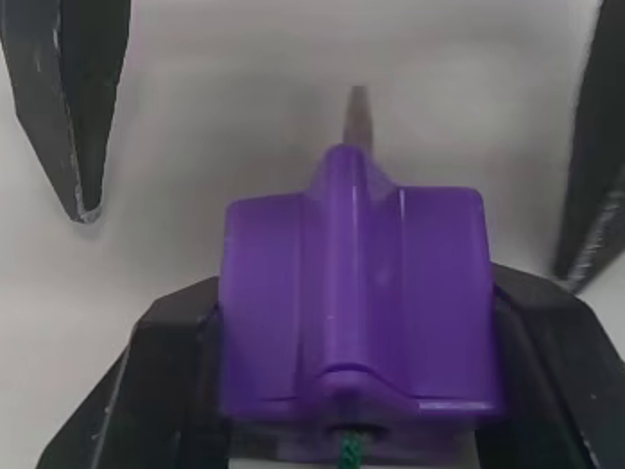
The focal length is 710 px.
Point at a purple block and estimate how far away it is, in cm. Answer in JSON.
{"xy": [357, 308], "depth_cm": 7.2}
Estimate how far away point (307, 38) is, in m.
0.133
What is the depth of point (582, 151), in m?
0.099
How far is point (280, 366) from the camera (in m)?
0.075
